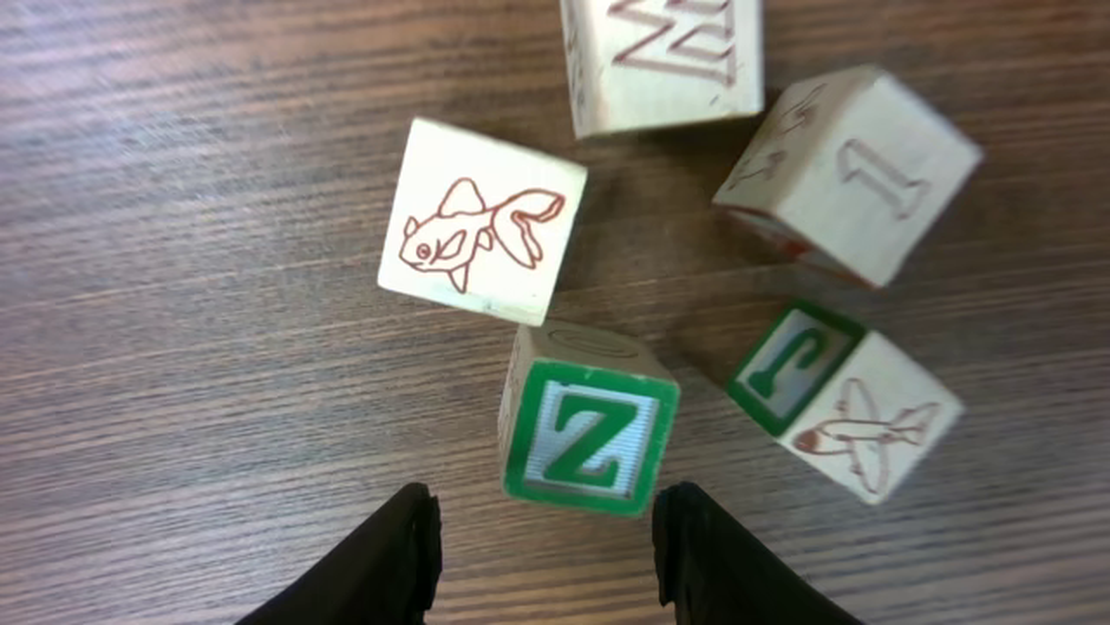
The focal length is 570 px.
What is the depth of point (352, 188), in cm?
12.2
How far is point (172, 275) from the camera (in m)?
0.122
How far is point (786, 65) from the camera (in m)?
0.125
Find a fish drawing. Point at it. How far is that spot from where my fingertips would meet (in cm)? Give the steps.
Where the fingertips would meet: pixel (552, 513), depth ~ 9.5 cm
Fish drawing: pixel (469, 224), depth ~ 9.6 cm
Ahead = object depth - fingertip depth = 9.6 - 9.5 = 0.1 cm
Right of the fingertips ~ -1.4 cm
Down from the fingertips ~ -4.9 cm
Distance = sqrt(ahead**2 + right**2 + down**2) = sqrt(0.1**2 + (-1.4)**2 + (-4.9)**2) = 5.1 cm
